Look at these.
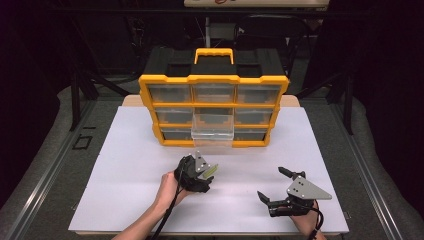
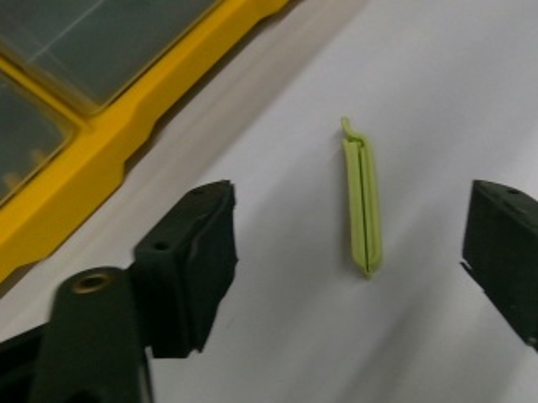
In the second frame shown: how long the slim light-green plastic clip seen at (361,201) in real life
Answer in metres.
0.059 metres
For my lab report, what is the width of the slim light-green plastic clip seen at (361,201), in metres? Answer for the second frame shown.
0.012 metres
